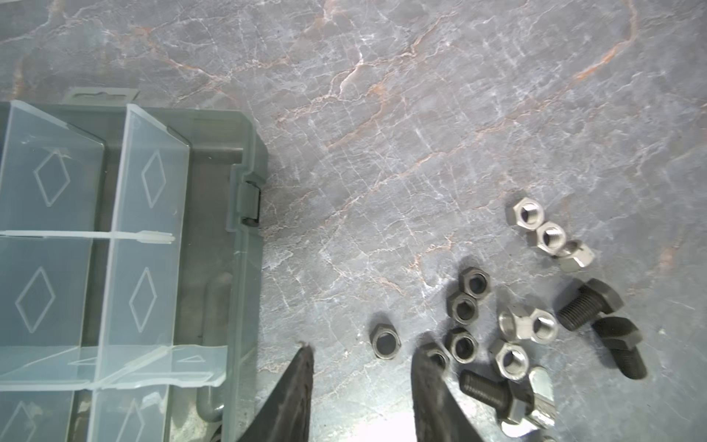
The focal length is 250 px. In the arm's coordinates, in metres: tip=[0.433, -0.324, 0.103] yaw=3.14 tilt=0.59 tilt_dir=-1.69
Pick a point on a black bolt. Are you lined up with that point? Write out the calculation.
Black bolt: at (597, 298)
Going straight down, the gripper lands at: (350, 304)
Gap right in the picture: about 0.185 m
Gap up in the picture: about 0.004 m
Picture right, in the arm's axes = (cos(yaw), sin(yaw)) = (cos(3.14), sin(3.14)) = (-1.000, 0.002)
Picture up, in the arm's axes = (-sin(yaw), cos(yaw)) = (-0.002, -1.000)
Move = gap right * picture right + gap up * picture up = 0.185 * (-1.000, 0.002) + 0.004 * (-0.002, -1.000) = (-0.185, -0.004) m
Goal = tip + move = (0.433, -0.324) + (-0.185, -0.004) = (0.248, -0.328) m
Length of the move = sqrt((-0.185)^2 + (-0.004)^2) = 0.185 m
Lined up (within 0.02 m)? 0.185 >= 0.02, so no
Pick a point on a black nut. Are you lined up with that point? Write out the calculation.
Black nut: at (462, 307)
Going straight down, the gripper lands at: (350, 304)
Gap right in the picture: about 0.087 m
Gap up in the picture: about -0.003 m
Picture right, in the arm's axes = (cos(yaw), sin(yaw)) = (cos(3.14), sin(3.14)) = (-1.000, 0.002)
Picture up, in the arm's axes = (-sin(yaw), cos(yaw)) = (-0.002, -1.000)
Move = gap right * picture right + gap up * picture up = 0.087 * (-1.000, 0.002) + (-0.003) * (-0.002, -1.000) = (-0.087, 0.003) m
Goal = tip + move = (0.433, -0.324) + (-0.087, 0.003) = (0.346, -0.321) m
Length of the move = sqrt((-0.087)^2 + 0.003^2) = 0.087 m
Lined up (within 0.02 m)? 0.087 >= 0.02, so no
